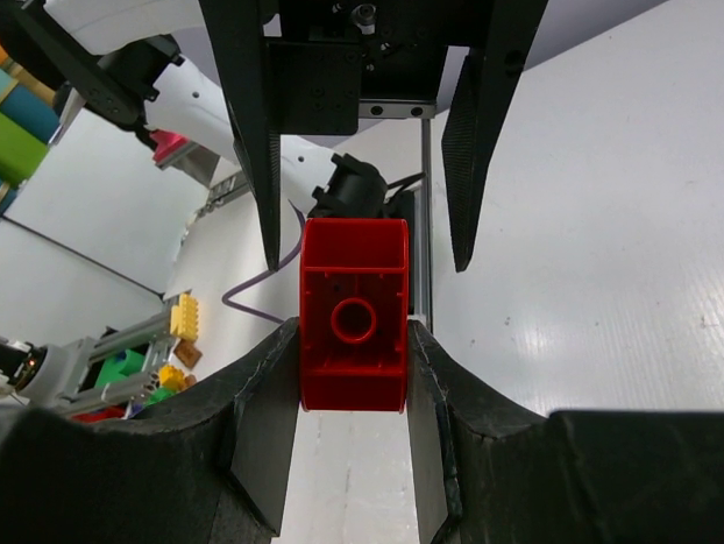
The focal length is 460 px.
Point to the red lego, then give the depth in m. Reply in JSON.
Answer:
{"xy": [354, 315], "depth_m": 0.137}

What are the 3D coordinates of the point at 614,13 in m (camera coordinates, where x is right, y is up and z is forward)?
(0.343, 0.352, 0.607)

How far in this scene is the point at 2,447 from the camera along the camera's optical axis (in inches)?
1.29

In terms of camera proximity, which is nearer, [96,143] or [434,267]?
[434,267]

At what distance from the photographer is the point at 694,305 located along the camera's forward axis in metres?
0.36

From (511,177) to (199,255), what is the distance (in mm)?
676

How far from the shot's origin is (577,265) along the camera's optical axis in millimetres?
443

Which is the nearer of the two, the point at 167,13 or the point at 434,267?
the point at 167,13

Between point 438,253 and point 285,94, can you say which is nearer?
point 285,94

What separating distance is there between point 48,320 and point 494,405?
2.49 m

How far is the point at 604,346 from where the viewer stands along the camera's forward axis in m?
0.39

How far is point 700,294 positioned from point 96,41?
54.5 cm

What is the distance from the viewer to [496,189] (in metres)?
0.56

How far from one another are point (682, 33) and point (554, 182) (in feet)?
0.75

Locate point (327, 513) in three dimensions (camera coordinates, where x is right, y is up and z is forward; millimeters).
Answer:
(-35, -247, 467)

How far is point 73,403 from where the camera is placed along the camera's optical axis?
2.925ft

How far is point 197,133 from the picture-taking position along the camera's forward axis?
468 millimetres

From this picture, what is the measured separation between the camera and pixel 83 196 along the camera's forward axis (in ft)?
7.47
